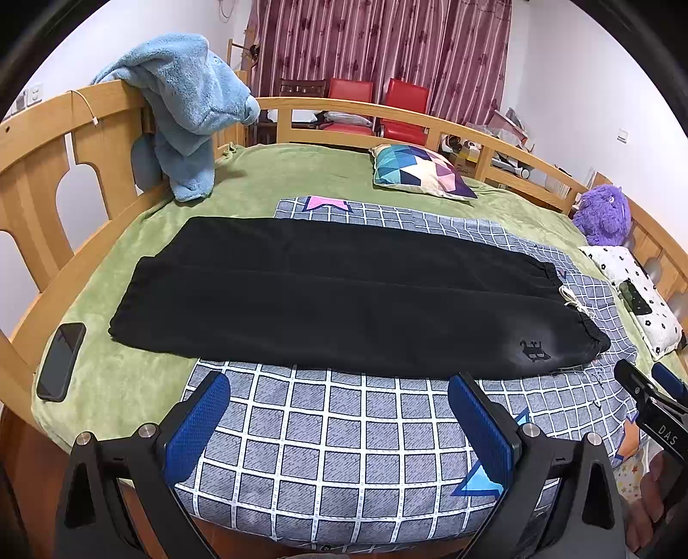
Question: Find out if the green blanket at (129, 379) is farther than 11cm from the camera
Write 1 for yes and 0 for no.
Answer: 1

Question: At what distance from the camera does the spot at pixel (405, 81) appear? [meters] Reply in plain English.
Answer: The depth of the spot at pixel (405, 81) is 1.673m.

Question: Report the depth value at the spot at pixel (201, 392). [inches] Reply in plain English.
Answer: In camera coordinates, the spot at pixel (201, 392) has a depth of 3.4in.

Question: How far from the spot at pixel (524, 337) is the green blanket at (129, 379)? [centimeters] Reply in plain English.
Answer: A string stretched from the green blanket at (129, 379) to the spot at pixel (524, 337) would measure 60.5cm.

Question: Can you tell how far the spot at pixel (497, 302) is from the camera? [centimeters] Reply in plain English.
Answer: In this image, the depth of the spot at pixel (497, 302) is roughly 41.0cm.

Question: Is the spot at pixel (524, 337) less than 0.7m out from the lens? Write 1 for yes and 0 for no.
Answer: 1

